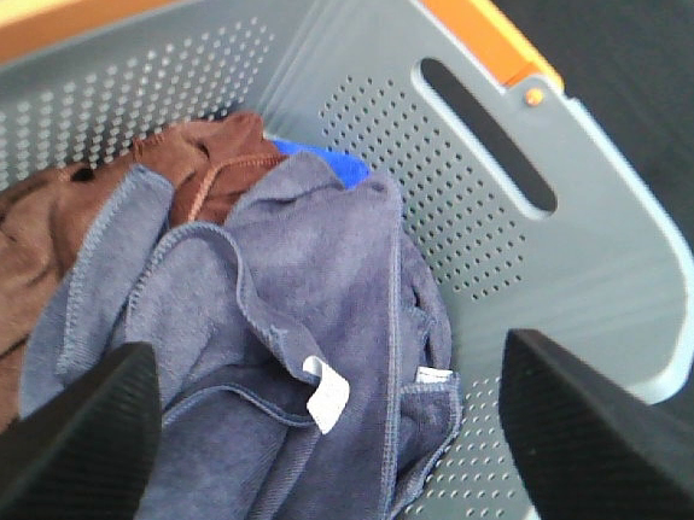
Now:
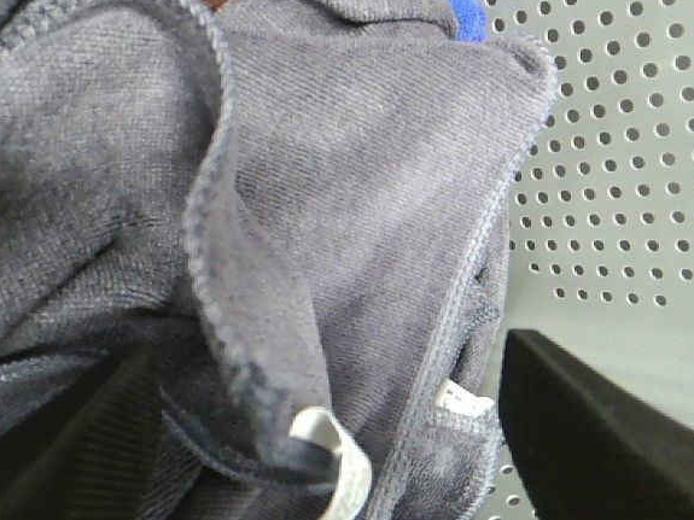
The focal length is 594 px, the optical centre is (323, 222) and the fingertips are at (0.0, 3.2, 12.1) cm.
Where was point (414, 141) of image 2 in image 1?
[337, 244]
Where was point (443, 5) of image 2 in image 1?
[329, 177]
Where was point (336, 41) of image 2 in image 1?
[282, 213]
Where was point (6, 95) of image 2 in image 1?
[158, 287]
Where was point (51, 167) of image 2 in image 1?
[179, 311]
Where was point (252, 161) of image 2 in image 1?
[262, 281]
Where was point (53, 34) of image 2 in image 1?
[166, 258]
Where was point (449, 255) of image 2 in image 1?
[383, 293]
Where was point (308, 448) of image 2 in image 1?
[314, 377]
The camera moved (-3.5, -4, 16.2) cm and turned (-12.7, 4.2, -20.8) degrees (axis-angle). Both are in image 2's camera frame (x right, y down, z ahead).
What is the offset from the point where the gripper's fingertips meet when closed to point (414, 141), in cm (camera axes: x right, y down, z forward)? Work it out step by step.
In image 1: (337, 244)
Lens distortion: small
Without the rotation = (337, 244) rotated by (12.7, -4.2, 20.8) degrees = (309, 110)
Disparity in x = 309 - 414 = -105 px
Pixels from centre = 309 - 323 = -14 px
Depth = (focal length * move right - pixels from centre * move ahead) / disparity = (594 * (-3.5) - (-14) * 16.2) / (-105) = (-2079 - (-226.8)) / (-105) = -1852.2 / (-105) = 17.6 cm
Right of the camera = (x - centre x) * depth / focal length = (414 - 323) * 17.6 / 594 = 2.7 cm
Down from the camera = (y - centre y) * depth / focal length = (141 - 222) * 17.6 / 594 = -2.4 cm
From the fingertips = (right, down, depth) - fingertips = (2.7, -2.4, 17.6) - (0.0, 3.2, 12.1) = (2.7, -5.6, 5.5) cm
Is that point where the fingertips would close? no
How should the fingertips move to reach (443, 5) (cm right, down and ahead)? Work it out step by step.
In image 1: (329, 177)
Lens distortion: small
Without the rotation = (329, 177) rotated by (12.7, -4.2, 20.8) degrees = (326, 40)
Disparity in x = 326 - 443 = -117 px
Pixels from centre = 326 - 323 = 3 px
Depth = (focal length * move right - pixels from centre * move ahead) / disparity = (594 * (-3.5) - 3 * 16.2) / (-117) = (-2079 - 48.6) / (-117) = -2127.6 / (-117) = 18.2 cm
Right of the camera = (x - centre x) * depth / focal length = (443 - 323) * 18.2 / 594 = 3.7 cm
Down from the camera = (y - centre y) * depth / focal length = (5 - 222) * 18.2 / 594 = -6.6 cm
From the fingertips = (right, down, depth) - fingertips = (3.7, -6.6, 18.2) - (0.0, 3.2, 12.1) = (3.7, -9.8, 6.1) cm
Is that point where the fingertips would close? no
